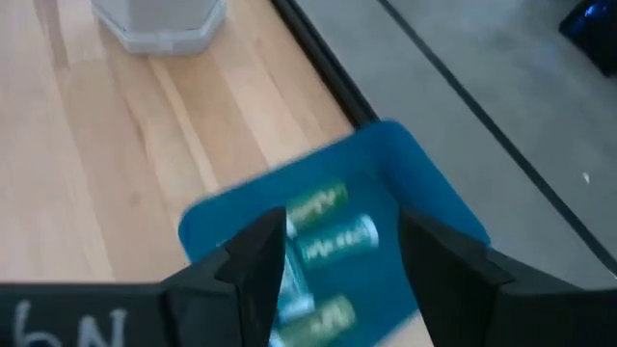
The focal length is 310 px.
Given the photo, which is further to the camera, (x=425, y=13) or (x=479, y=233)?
(x=425, y=13)

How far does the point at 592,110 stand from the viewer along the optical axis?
1.75 metres

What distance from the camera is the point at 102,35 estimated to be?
31.9 cm

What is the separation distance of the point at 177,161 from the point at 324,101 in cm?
16.2

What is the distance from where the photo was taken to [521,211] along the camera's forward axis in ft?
4.37

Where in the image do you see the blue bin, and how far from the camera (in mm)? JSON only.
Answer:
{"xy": [415, 178], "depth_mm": 262}

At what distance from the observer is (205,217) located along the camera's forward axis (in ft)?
0.66

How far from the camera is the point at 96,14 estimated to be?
32.8 centimetres

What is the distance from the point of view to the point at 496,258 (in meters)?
0.07

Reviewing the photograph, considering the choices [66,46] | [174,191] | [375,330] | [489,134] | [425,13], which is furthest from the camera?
[425,13]

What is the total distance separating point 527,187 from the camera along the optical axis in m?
1.40

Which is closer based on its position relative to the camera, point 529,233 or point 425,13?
point 529,233

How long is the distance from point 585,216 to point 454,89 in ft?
2.70

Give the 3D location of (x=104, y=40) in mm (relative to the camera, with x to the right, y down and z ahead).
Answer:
(-207, -137, 317)

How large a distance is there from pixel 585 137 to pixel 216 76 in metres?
2.04

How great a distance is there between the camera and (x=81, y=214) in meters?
0.24

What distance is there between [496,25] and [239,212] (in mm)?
2319

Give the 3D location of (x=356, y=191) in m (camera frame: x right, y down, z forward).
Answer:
(0.045, 0.016, 0.290)
